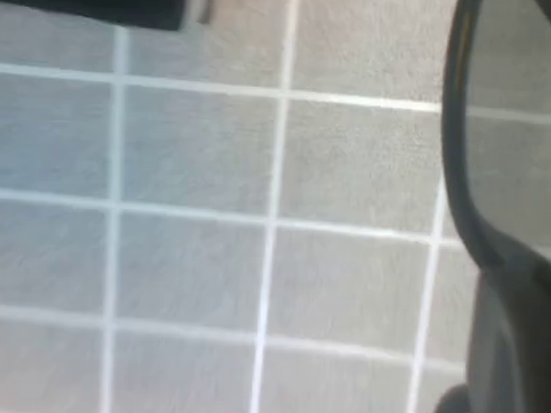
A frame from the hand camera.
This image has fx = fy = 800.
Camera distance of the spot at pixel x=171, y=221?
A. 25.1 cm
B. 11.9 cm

A.

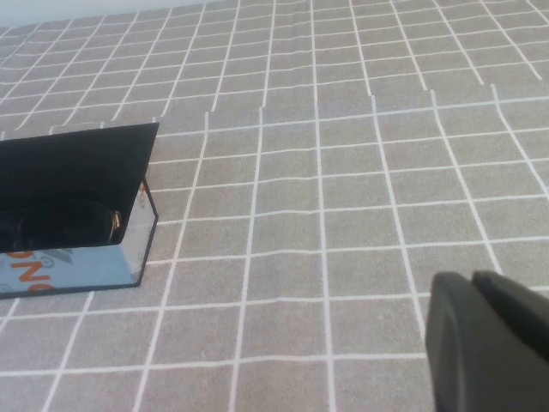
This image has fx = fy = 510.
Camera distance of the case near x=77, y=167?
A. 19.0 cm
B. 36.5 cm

B.

